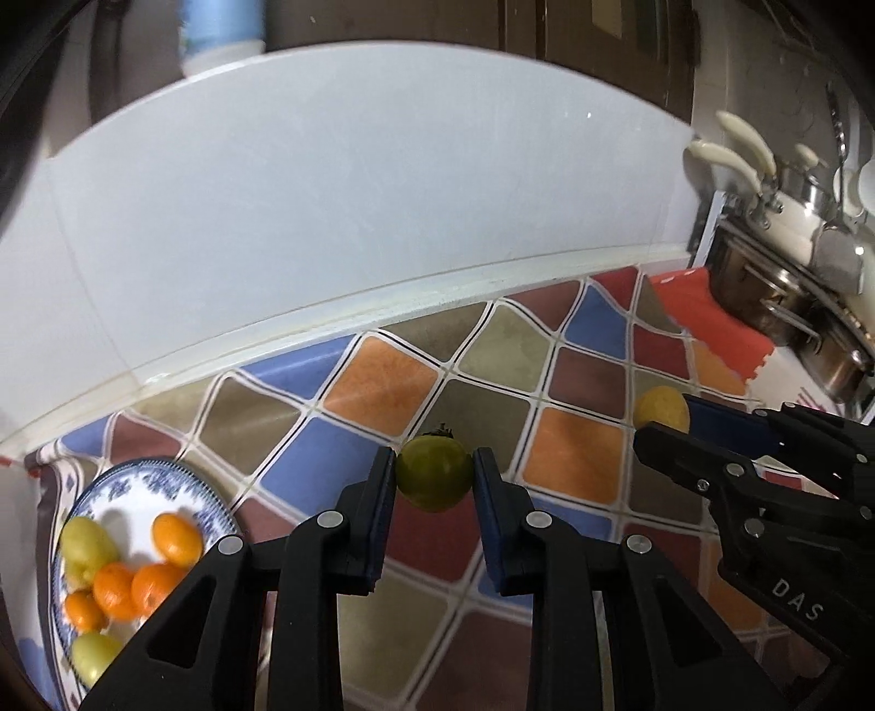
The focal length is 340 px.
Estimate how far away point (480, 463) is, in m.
0.11
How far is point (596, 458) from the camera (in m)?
0.21
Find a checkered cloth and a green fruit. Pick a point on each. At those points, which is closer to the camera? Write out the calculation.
Checkered cloth: at (378, 378), depth ≈ 24.6 cm
Green fruit: at (433, 479), depth ≈ 11.0 cm
Comparison: 11.0 < 24.6
Closer: green fruit
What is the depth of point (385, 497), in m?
0.09
